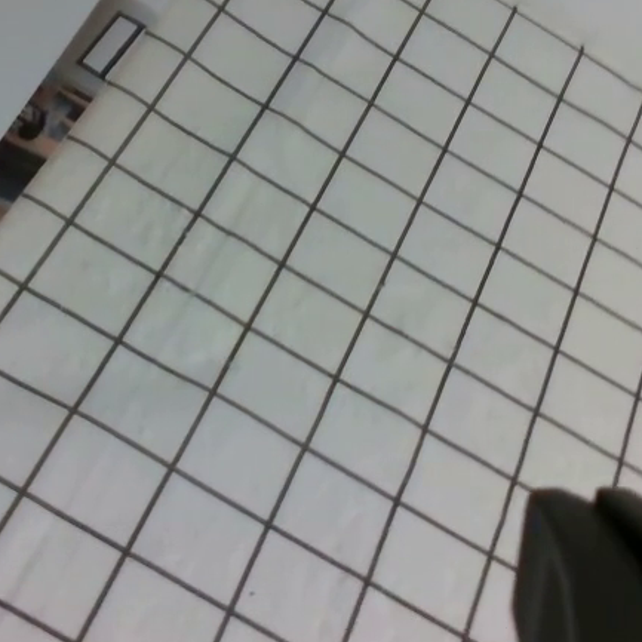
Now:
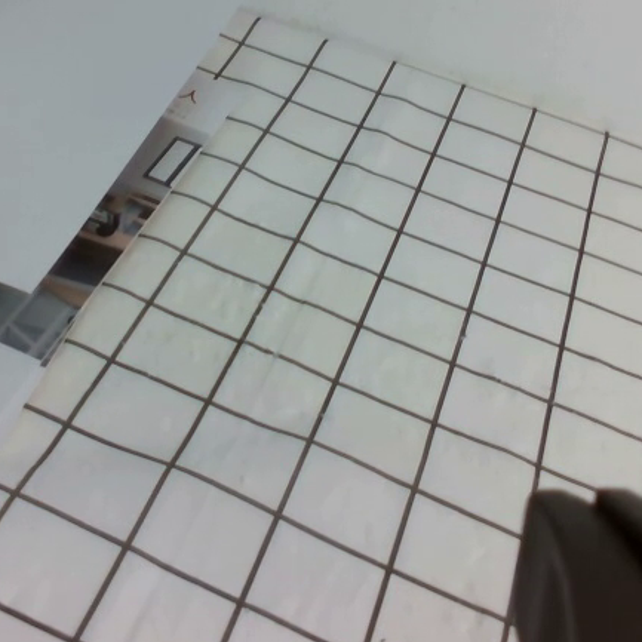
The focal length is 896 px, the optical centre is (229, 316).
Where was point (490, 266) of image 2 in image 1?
[425, 204]
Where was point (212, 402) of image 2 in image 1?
[122, 342]
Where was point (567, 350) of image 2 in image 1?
[479, 307]
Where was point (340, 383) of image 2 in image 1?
[252, 328]
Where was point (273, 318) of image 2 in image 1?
[196, 249]
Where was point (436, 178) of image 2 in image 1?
[392, 90]
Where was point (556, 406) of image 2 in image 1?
[455, 368]
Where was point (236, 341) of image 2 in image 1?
[154, 274]
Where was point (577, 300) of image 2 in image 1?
[502, 250]
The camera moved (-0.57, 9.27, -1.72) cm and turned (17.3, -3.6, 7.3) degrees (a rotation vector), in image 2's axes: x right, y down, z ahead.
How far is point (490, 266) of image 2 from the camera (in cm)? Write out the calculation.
Same point in image 1: (425, 204)
Lens distortion: small
Without the rotation = (425, 204) rotated by (-17.3, 3.6, -7.3) degrees = (487, 448)
Parallax in y = 448 - 266 = 182 px
Pixels from centre = 448 - 316 = 132 px
Depth = (focal length * move down - pixels from centre * move ahead) / parallax = (896 * 9.27 - 132 * (-1.72)) / 182 = (8305.92 - (-227.04)) / 182 = 8532.96 / 182 = 46.9 cm
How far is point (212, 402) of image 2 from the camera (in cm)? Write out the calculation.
Same point in image 1: (122, 342)
Lens distortion: small
Without the rotation = (122, 342) rotated by (-17.3, 3.6, -7.3) degrees = (197, 633)
Parallax in y = 633 - 402 = 231 px
Pixels from centre = 633 - 316 = 317 px
Depth = (focal length * move down - pixels from centre * move ahead) / parallax = (896 * 9.27 - 317 * (-1.72)) / 231 = (8305.92 - (-545.24)) / 231 = 8851.16 / 231 = 38.3 cm
